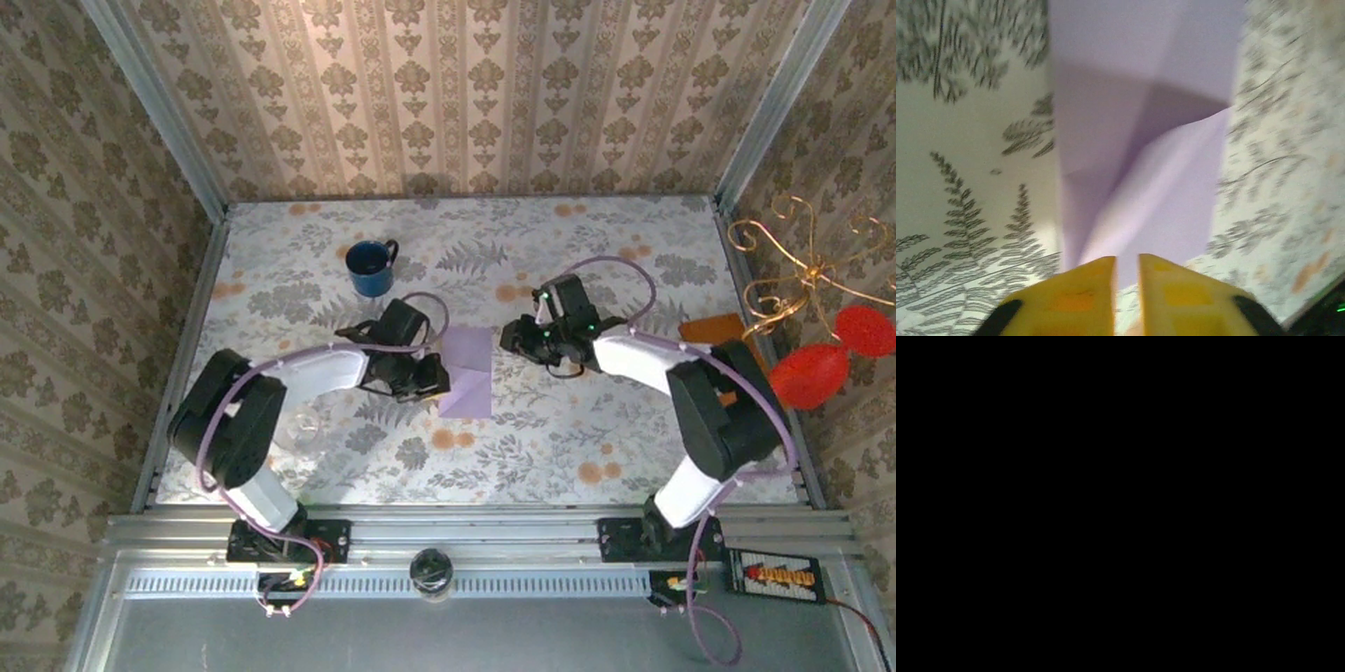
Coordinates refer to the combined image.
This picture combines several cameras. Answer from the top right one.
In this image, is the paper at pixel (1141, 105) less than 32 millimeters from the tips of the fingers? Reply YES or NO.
NO.
